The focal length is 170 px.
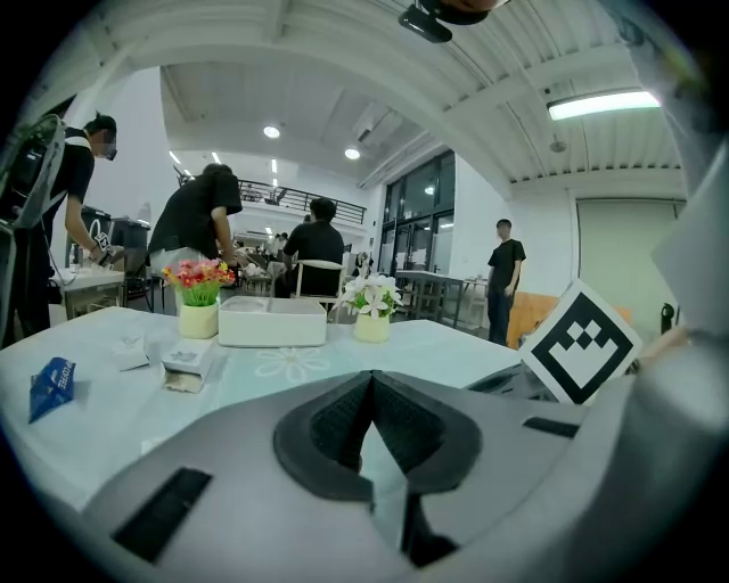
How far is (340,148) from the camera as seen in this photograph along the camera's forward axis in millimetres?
5269

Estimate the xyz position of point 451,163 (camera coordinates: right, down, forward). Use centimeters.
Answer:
(233.1, -345.2, 392.0)

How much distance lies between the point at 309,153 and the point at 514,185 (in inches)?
256.38

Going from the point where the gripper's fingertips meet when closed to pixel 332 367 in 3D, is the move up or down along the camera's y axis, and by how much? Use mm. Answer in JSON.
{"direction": "down", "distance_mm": 109}

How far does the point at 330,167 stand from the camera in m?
5.820

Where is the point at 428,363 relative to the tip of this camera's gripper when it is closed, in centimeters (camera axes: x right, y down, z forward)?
(13.8, 13.3, 27.0)

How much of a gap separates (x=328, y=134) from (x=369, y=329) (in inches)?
268.15

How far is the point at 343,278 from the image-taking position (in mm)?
1449

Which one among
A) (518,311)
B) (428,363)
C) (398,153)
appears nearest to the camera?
(428,363)

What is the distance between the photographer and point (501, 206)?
8.311ft

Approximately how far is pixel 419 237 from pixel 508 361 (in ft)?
15.991

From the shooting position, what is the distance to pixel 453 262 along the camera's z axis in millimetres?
3428

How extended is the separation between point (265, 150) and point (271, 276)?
6.408m

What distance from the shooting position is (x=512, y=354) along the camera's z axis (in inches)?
17.62

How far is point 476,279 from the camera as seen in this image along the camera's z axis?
252.0 centimetres

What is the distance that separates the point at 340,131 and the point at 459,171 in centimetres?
405.2

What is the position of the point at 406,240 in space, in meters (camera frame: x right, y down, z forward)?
(1.213, -1.469, 5.329)

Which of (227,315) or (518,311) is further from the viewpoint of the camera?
(518,311)

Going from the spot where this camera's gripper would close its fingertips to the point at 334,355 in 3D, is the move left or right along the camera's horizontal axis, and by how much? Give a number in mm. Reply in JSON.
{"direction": "left", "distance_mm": 85}

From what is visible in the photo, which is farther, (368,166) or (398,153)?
(368,166)

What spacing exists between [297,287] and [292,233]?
43.0 centimetres

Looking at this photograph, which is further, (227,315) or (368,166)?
(368,166)

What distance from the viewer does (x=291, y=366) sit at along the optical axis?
0.980 feet

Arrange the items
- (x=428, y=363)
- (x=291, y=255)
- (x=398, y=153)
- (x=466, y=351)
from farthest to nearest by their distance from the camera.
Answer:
(x=398, y=153) → (x=291, y=255) → (x=466, y=351) → (x=428, y=363)

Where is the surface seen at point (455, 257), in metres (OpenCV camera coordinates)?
(1.850, -0.613, 3.410)

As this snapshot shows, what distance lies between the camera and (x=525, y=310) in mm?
2108

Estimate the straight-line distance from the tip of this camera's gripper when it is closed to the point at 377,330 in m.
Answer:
0.380
